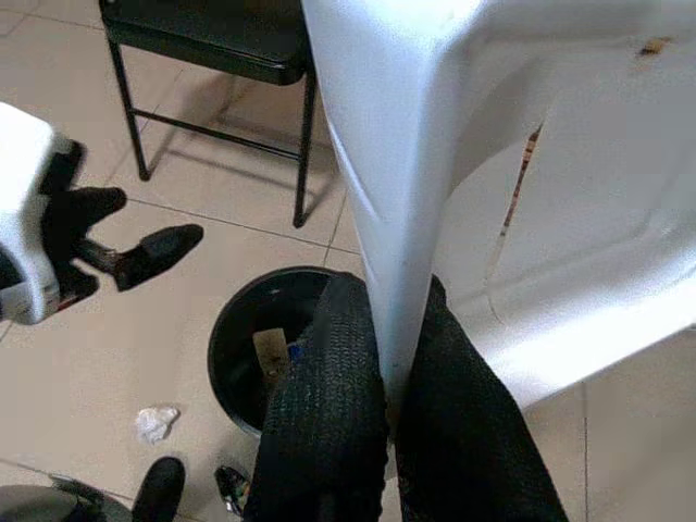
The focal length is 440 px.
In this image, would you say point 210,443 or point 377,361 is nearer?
point 377,361

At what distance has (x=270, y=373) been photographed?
739 millimetres

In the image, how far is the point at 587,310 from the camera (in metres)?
0.271

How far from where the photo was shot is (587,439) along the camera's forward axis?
0.815m

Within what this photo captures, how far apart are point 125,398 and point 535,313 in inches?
30.83

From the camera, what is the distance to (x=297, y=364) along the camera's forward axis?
6.6cm

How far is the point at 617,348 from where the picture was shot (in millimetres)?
272

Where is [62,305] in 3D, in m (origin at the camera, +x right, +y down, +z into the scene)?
(-0.154, 0.026, 0.237)

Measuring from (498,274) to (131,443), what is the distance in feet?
2.534

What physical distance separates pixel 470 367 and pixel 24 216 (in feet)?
0.663

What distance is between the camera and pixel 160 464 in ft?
2.443

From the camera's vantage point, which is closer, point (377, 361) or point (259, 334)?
point (377, 361)

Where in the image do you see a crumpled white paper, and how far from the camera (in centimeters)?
(156, 423), 76.4 centimeters

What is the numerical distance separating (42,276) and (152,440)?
2.185 ft

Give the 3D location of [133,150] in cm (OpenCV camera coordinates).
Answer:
(-47.8, -23.6, 98.4)

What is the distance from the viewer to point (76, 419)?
2.588 ft

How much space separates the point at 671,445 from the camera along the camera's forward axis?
82.1 cm

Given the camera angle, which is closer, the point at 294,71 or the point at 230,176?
the point at 294,71
